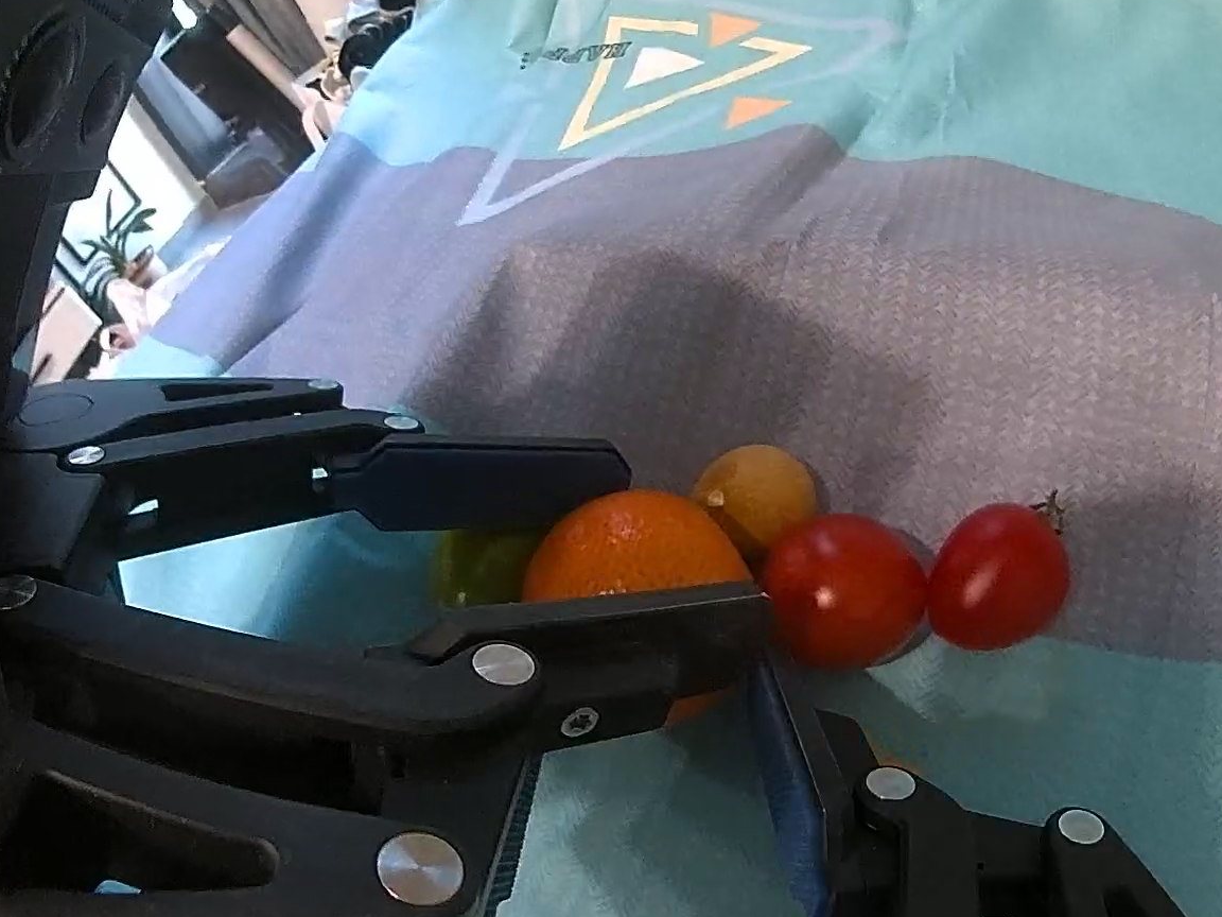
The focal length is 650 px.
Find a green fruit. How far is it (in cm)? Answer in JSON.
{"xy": [475, 568], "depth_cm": 13.2}
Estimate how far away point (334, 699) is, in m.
0.055
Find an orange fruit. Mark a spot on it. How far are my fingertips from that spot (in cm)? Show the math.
Where the fingertips would meet: at (658, 673), depth ≈ 12.9 cm
Orange fruit: at (641, 538), depth ≈ 11.3 cm
Forward = object depth − fingertip depth = 11.3 − 12.9 = -1.6 cm
Right of the fingertips ≈ -0.3 cm
Down from the fingertips ≈ -2.9 cm
Straight-line distance = √(forward² + right² + down²) = √((-1.6)² + (-0.3)² + (-2.9)²) = 3.3 cm
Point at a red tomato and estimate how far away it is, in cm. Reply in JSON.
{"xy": [847, 587], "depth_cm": 11.3}
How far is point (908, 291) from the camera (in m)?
0.140
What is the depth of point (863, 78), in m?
0.241
